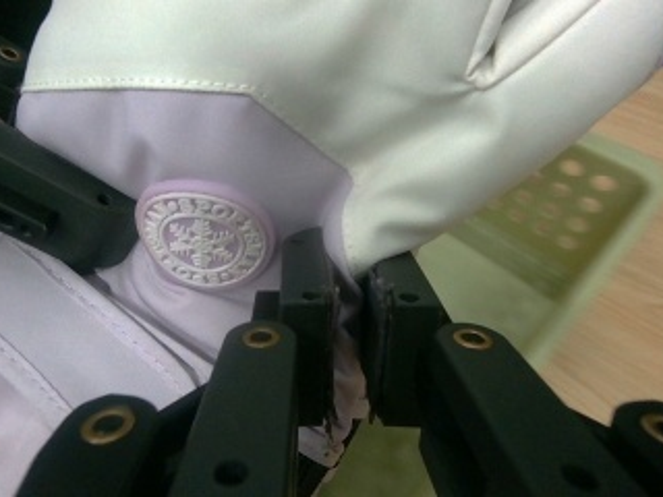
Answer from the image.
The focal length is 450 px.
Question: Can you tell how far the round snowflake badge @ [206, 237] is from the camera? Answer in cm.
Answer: 8.9

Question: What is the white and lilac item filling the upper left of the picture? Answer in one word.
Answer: Glove

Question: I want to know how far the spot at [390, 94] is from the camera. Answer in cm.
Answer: 7.8

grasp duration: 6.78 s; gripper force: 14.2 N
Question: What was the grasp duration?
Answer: The grasp duration was 6.78 s.

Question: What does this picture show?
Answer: A black gripper is pinching a white and lilac padded glove with a round snowflake badge, with a green plastic basket on a wood-look surface behind it.

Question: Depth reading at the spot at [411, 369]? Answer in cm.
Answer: 8.1

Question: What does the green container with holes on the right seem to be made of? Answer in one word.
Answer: Plastic

